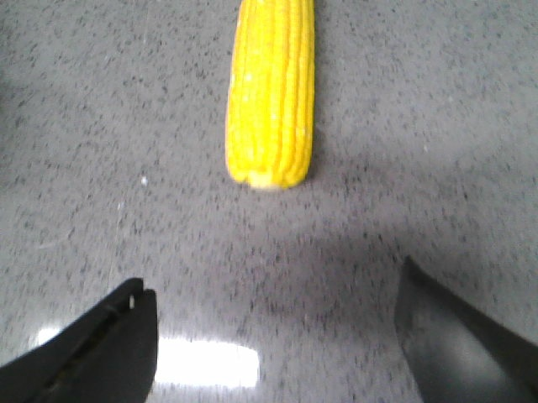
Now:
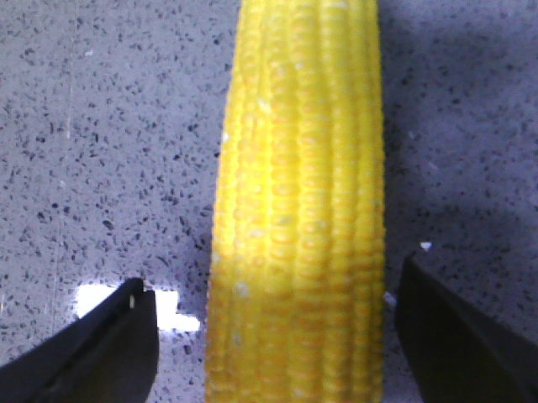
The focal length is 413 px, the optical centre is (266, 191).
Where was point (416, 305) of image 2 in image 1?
on the gripper
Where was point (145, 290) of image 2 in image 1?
on the gripper
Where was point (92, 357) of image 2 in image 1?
on the gripper
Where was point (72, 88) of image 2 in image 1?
[152, 20]
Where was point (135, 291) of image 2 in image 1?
on the gripper
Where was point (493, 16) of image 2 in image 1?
out of view
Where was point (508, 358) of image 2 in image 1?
on the gripper
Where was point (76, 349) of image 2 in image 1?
on the gripper
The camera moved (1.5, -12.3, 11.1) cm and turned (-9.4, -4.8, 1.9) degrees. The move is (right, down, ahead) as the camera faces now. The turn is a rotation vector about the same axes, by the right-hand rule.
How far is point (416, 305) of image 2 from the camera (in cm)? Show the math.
Match in image 1: it moves with the camera, so can't triangulate
Depth ≈ 10.2 cm
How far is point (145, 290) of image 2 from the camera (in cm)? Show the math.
Match in image 1: it moves with the camera, so can't triangulate
Depth ≈ 10.8 cm
